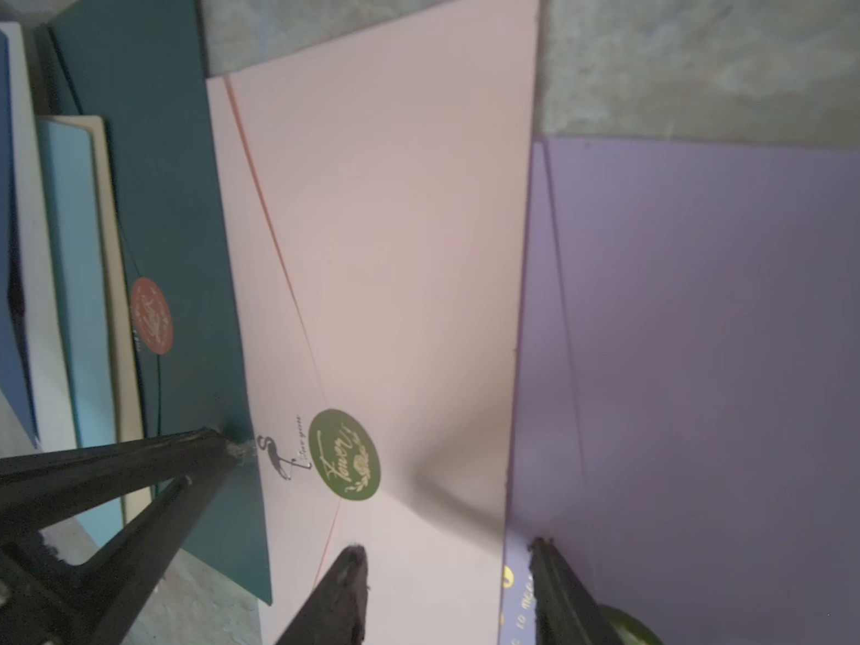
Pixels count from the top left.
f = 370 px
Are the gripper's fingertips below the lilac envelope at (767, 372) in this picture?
yes
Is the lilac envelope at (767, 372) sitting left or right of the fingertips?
right
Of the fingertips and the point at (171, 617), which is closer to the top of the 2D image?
the fingertips
